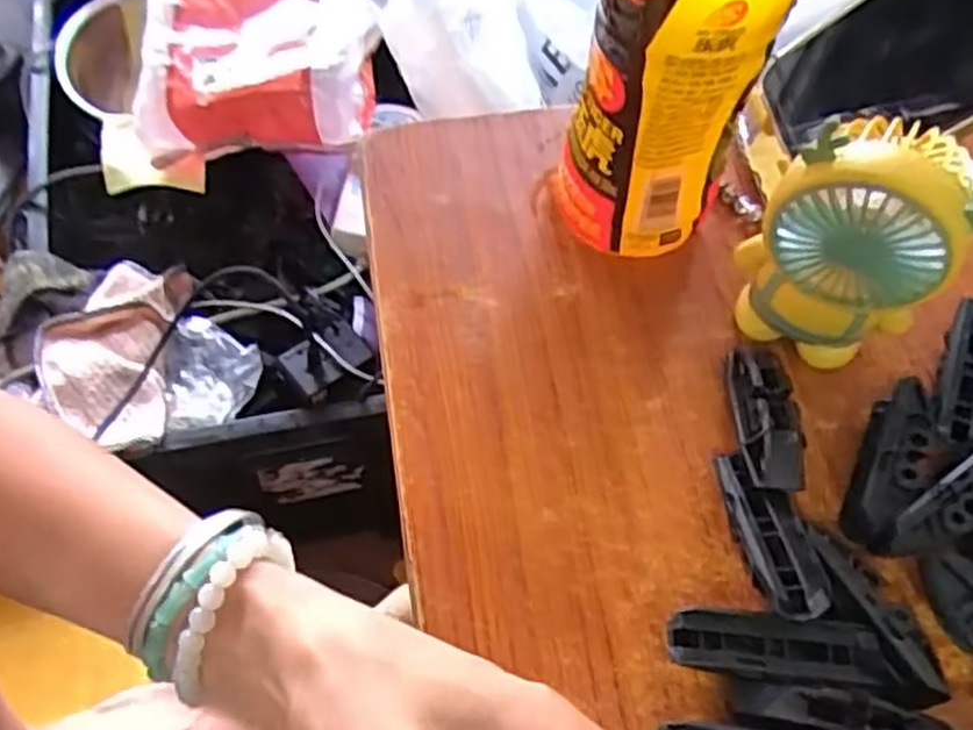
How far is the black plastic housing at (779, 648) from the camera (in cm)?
30.2
